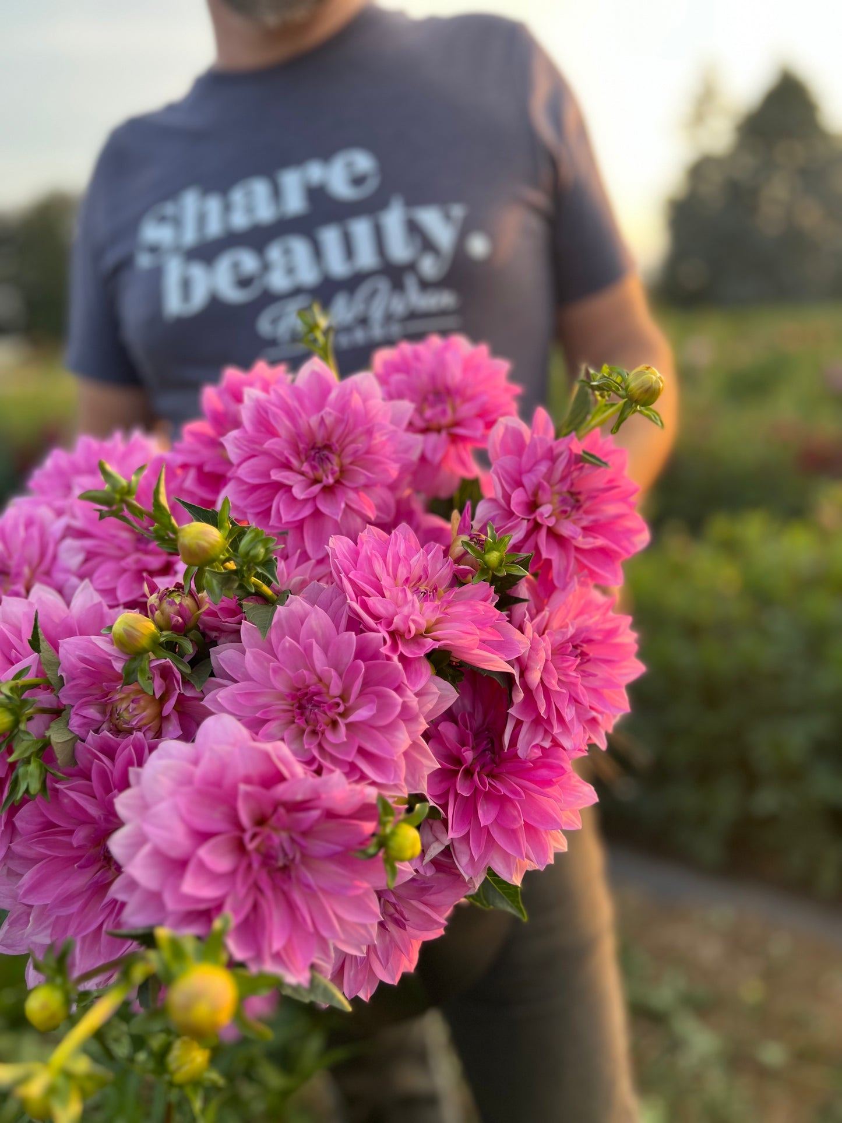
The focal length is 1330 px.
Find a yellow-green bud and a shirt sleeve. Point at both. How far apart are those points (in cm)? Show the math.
Yellow-green bud: at (202, 1000), depth: about 53.9 cm
Shirt sleeve: at (573, 189), depth: about 114.9 cm
Offset across the image: about 54.6 cm
Depth offset = 114.9 - 53.9 = 61.0 cm
Total distance = sqrt(offset across the image^2 + depth offset^2) = sqrt(54.6^2 + 61.0^2) = 81.9 cm
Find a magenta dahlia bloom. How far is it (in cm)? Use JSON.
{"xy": [249, 851], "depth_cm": 59.2}
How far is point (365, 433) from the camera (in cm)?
69.4
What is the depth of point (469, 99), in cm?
111.9
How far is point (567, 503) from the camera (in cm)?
69.2
